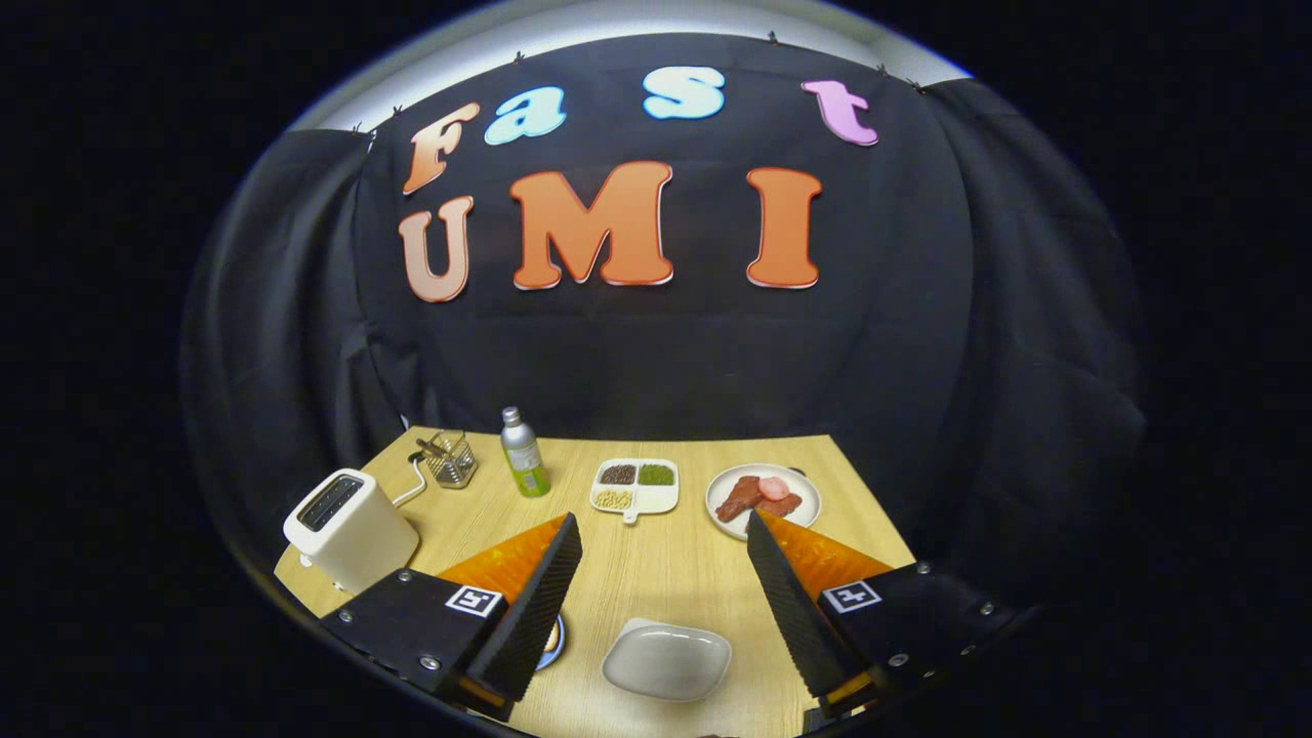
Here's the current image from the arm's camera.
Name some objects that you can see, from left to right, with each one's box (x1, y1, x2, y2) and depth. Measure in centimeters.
1. orange letter: [399, 196, 474, 302], 70.3 cm
2. metal wire basket: [416, 428, 478, 489], 53.1 cm
3. green silver bottle: [500, 406, 550, 497], 50.1 cm
4. orange letter: [509, 161, 673, 290], 58.5 cm
5. white divided tray: [589, 458, 680, 525], 53.5 cm
6. white round plate: [705, 463, 821, 541], 55.1 cm
7. brown meat piece: [716, 476, 763, 523], 51.9 cm
8. orange letter: [746, 167, 822, 289], 60.6 cm

